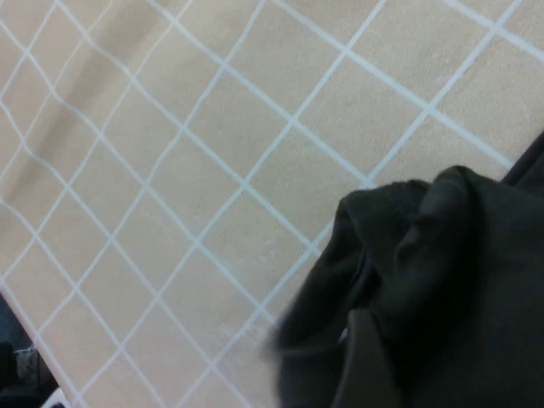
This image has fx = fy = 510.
I want the one farther from the camera, the spot at (203,355) or the spot at (55,28).
Answer: spot at (55,28)
Compare the depth of the spot at (159,30) and the spot at (332,216); which is closer to the camera?
Answer: spot at (332,216)
Relative to the camera, is the spot at (230,126) farther off than the spot at (73,305)? (yes/no)
Answer: no
